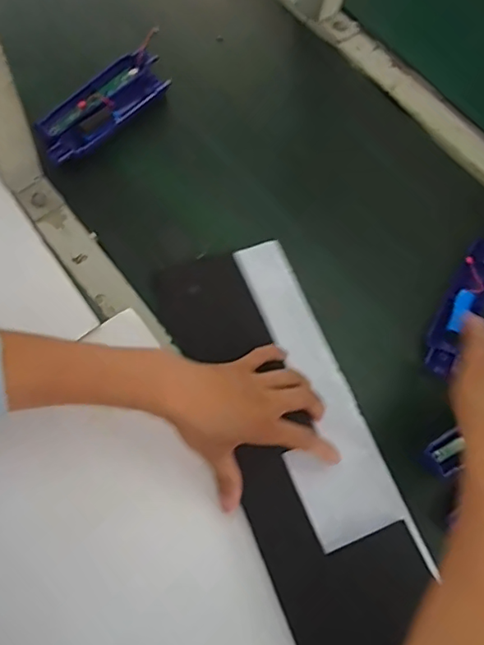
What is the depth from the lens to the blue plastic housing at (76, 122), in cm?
60.3
